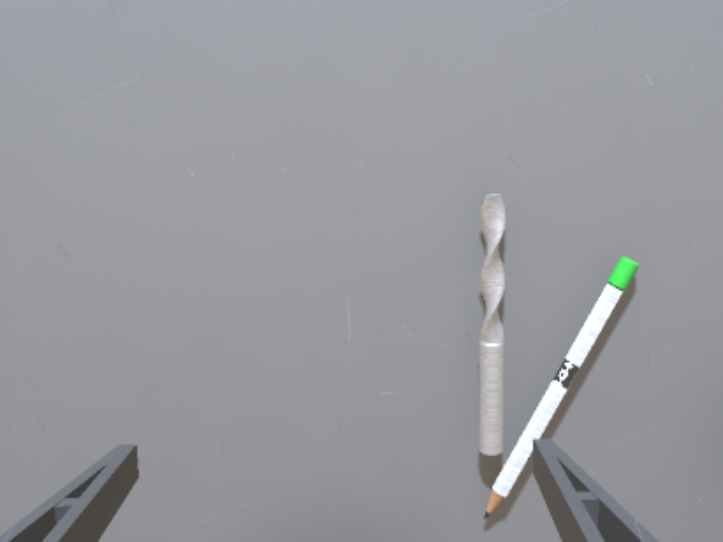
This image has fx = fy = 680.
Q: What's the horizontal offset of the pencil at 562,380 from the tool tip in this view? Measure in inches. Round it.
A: 4 right
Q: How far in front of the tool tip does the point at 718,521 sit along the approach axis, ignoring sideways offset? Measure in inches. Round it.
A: 7
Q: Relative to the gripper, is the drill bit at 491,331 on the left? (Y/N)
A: N
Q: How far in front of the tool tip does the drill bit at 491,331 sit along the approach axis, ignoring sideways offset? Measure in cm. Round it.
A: 16
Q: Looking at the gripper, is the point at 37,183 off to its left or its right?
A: left
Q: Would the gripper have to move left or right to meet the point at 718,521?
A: right
